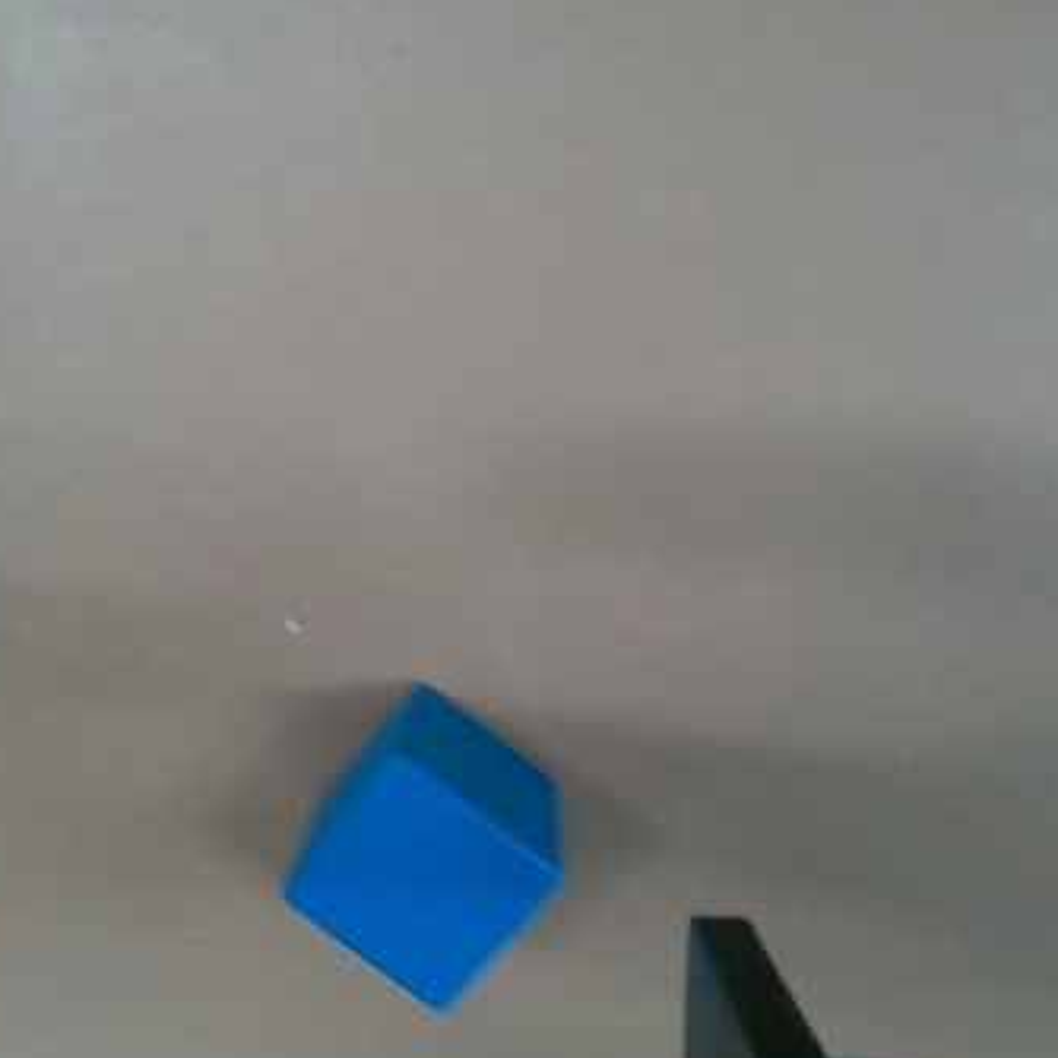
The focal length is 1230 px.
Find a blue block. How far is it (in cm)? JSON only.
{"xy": [426, 847], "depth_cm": 28.6}
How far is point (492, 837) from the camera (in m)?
0.28
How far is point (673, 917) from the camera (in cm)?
33.7
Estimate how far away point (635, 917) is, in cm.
33.8
